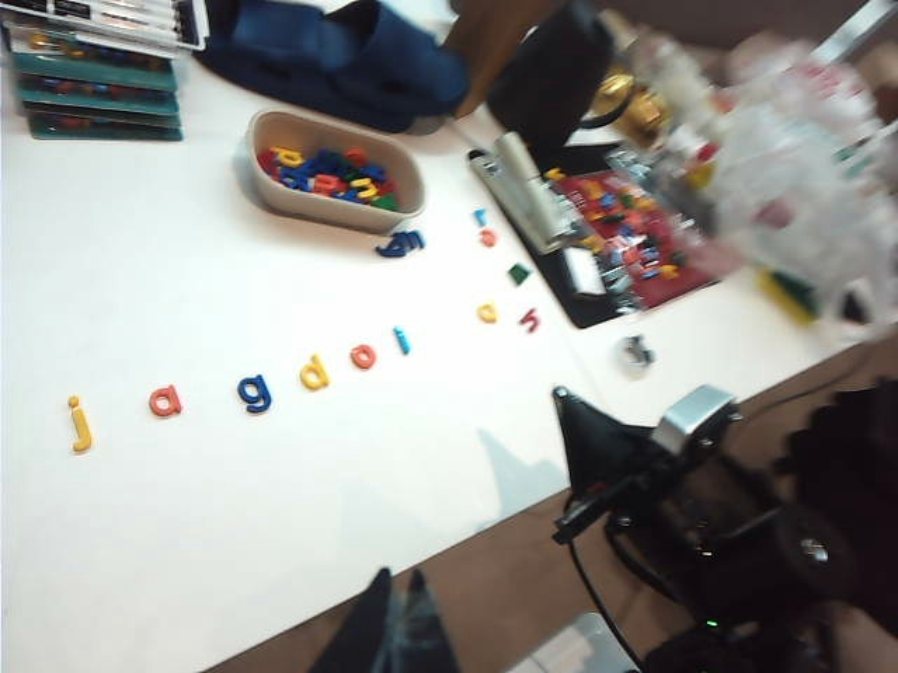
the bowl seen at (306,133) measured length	18.5 cm
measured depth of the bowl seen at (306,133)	68.5 cm
